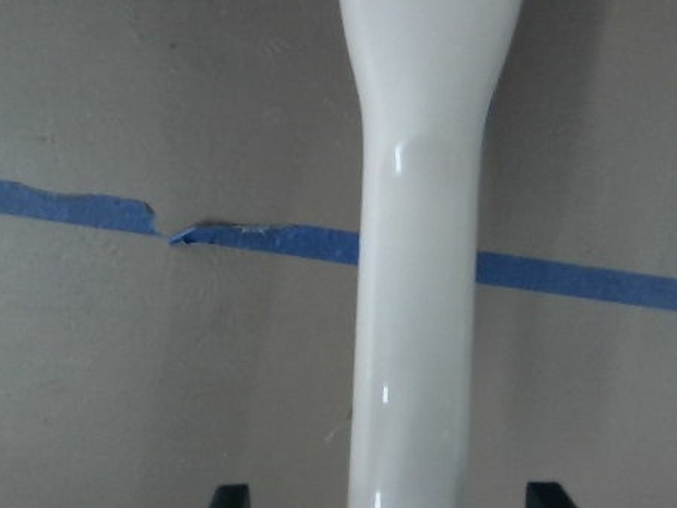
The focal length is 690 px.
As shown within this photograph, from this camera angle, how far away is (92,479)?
226 mm

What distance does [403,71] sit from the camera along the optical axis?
0.130 metres

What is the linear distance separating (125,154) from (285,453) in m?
0.106

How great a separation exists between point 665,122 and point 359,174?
0.275ft

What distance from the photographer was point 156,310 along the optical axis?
8.14 inches

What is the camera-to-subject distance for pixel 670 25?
17.9 centimetres

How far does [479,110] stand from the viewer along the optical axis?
0.133 meters

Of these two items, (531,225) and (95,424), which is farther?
(95,424)

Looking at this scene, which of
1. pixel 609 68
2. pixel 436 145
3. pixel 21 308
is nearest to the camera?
pixel 436 145

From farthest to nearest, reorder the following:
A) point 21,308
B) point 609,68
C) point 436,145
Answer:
point 21,308
point 609,68
point 436,145

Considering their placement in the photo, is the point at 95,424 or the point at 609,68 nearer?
the point at 609,68

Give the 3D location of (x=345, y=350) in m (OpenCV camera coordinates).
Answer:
(0.002, 0.030, 0.210)

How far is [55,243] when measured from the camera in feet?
0.657

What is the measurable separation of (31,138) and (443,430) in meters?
0.137

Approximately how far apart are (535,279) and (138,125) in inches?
4.77

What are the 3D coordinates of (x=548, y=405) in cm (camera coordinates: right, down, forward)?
(6.6, 4.8, 21.6)

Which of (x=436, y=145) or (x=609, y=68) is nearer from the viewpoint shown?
(x=436, y=145)

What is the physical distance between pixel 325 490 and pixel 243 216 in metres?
0.097

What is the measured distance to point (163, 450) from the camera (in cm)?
22.3

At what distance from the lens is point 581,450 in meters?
0.221

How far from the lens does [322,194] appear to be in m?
0.195

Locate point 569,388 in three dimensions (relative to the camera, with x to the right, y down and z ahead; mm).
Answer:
(72, 42, 214)
